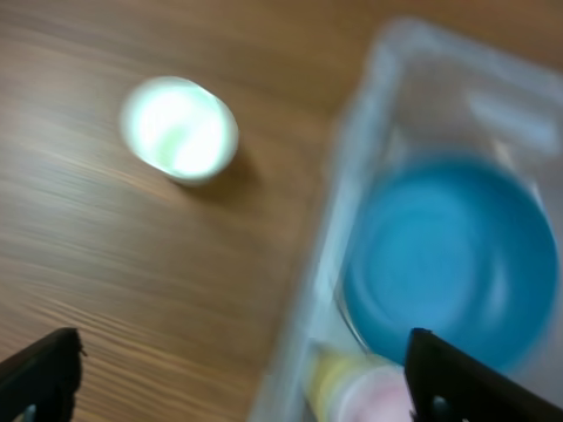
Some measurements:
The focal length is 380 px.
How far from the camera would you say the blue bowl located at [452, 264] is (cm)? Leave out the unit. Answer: 39.2
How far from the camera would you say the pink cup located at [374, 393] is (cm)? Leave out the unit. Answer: 24.8
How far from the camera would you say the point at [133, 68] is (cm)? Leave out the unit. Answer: 37.9
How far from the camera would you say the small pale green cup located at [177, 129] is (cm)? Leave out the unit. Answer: 30.0
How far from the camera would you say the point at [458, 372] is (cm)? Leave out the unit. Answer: 7.6
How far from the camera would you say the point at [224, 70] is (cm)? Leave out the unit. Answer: 39.9
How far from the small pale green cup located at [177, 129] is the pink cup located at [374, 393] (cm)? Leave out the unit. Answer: 23.7
